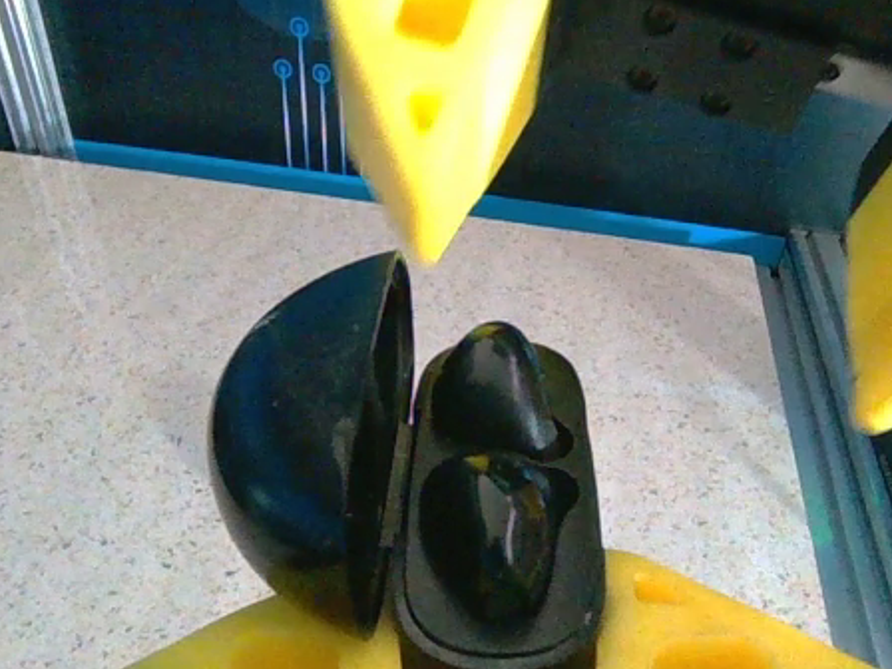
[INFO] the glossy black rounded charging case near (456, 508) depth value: 6.9 cm.
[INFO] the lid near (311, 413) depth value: 6.7 cm.
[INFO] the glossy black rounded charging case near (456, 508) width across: 4.2 cm.
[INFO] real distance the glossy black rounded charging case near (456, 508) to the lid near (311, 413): 1.5 cm.
